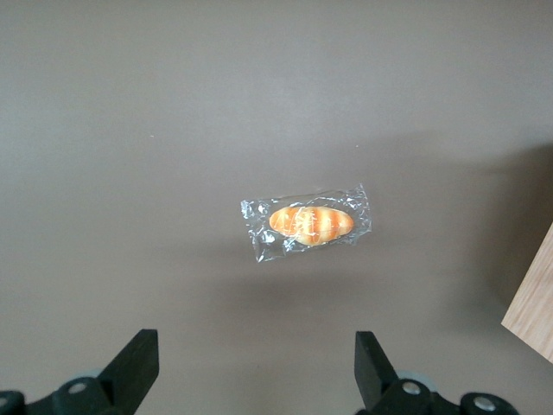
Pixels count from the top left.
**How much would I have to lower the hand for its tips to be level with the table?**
38.5 centimetres

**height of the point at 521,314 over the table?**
12.6 centimetres

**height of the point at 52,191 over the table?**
0.0 centimetres

